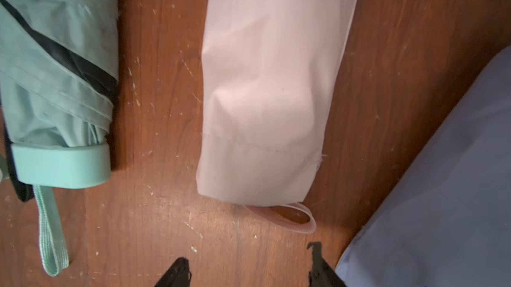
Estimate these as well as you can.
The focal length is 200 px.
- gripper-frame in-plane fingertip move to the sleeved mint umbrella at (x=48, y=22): left 99 millimetres, up 99 millimetres
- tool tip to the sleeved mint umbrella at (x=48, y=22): 148 millimetres
